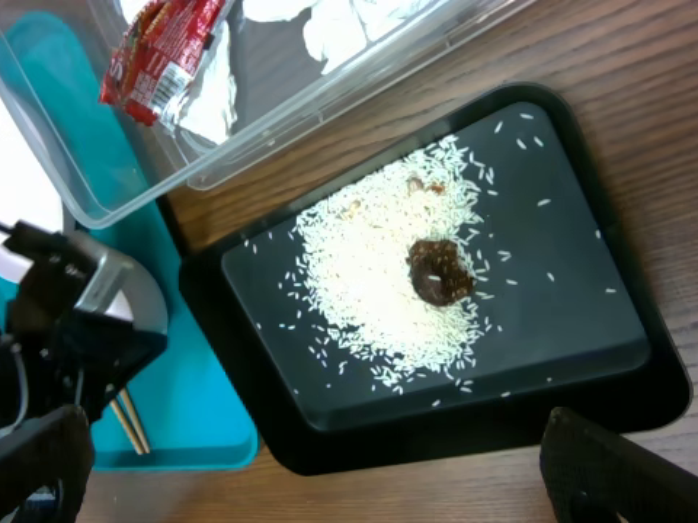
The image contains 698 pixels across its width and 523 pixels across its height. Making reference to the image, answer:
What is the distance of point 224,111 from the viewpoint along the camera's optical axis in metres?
0.30

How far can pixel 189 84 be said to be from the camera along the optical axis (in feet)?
0.97

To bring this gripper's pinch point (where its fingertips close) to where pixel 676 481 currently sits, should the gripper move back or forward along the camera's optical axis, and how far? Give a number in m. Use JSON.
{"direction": "back", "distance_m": 0.028}

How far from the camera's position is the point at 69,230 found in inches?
14.64

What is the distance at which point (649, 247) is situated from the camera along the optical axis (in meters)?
0.26

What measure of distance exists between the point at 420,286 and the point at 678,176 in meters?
0.14

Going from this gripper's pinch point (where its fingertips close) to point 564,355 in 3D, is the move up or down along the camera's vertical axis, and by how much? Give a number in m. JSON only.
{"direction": "down", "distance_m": 0.022}

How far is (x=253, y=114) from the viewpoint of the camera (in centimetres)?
30.2

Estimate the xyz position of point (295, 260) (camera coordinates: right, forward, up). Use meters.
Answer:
(-0.039, 0.337, 0.001)

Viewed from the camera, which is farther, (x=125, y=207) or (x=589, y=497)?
(x=125, y=207)

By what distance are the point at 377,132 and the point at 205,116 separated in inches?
4.46

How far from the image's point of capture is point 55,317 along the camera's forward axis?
0.28m

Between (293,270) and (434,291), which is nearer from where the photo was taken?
(434,291)

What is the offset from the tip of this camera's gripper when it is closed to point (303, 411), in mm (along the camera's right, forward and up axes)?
(-31, 289, -88)

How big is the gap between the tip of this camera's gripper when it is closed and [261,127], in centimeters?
14.5

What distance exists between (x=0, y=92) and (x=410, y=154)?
9.27 inches

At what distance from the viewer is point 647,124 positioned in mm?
239

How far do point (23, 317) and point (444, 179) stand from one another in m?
0.28

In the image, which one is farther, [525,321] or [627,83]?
[525,321]

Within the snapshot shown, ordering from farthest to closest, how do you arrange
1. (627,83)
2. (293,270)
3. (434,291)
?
1. (293,270)
2. (434,291)
3. (627,83)

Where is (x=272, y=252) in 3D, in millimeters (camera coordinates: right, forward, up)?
(-56, 343, 7)

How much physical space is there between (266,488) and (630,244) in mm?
363

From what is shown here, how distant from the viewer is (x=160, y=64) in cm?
28.5

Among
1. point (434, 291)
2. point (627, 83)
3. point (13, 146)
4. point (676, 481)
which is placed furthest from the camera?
point (13, 146)

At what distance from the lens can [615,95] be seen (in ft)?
0.79

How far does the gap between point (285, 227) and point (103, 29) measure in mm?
190

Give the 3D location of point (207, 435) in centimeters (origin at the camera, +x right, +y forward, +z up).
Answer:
(-13.6, 44.1, -16.6)
